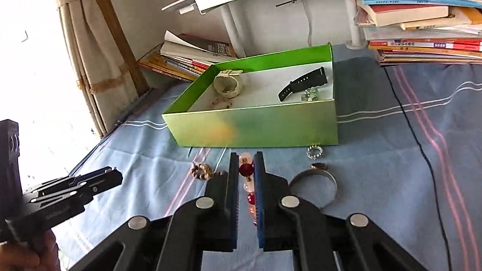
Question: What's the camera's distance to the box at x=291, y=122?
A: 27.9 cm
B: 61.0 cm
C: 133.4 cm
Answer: A

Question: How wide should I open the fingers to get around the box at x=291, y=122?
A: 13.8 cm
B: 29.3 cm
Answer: B

